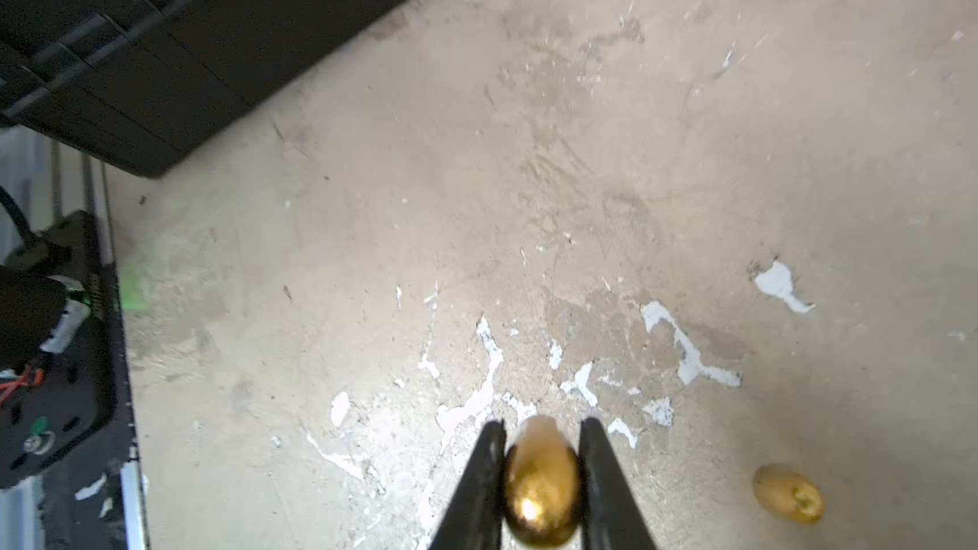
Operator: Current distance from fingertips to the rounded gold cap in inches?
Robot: 0.9 in.
